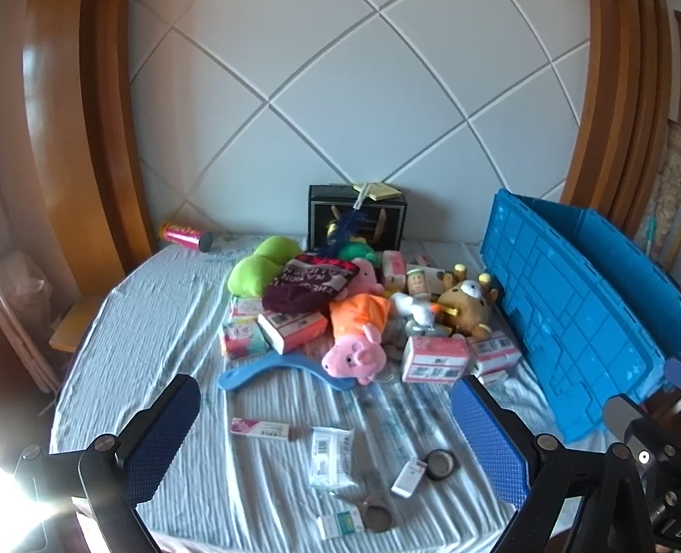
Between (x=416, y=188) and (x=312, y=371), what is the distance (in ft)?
2.274

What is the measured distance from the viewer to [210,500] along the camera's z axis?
356 millimetres

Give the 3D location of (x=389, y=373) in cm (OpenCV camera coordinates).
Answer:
(10.2, 19.9, 60.2)

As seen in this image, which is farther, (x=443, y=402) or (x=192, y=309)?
(x=192, y=309)

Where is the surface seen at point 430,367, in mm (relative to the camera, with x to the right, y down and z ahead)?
(174, 173, 554)

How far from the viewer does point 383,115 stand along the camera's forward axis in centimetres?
82.4

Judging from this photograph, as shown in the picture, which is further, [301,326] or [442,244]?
[442,244]

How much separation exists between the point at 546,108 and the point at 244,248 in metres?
1.169

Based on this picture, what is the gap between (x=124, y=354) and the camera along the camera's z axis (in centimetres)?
56.5

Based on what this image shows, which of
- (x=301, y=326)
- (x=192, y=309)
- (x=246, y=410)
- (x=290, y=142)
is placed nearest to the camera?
(x=246, y=410)

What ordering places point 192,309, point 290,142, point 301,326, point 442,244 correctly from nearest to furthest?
point 301,326 → point 192,309 → point 290,142 → point 442,244

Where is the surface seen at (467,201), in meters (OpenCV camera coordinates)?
(0.451, -0.268, 1.000)

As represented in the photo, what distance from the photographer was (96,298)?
3.164ft

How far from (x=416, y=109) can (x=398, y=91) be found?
0.078 meters

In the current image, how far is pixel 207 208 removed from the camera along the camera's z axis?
974 mm

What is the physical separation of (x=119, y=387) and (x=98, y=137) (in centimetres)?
76.6

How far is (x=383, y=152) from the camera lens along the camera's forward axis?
897 mm

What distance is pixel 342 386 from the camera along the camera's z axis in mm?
557

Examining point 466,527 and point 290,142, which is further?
point 290,142

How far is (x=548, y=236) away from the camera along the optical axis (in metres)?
0.522

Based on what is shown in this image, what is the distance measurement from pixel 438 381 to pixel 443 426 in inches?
3.90

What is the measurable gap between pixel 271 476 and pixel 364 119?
91.9cm

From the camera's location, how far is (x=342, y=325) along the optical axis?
0.620 meters
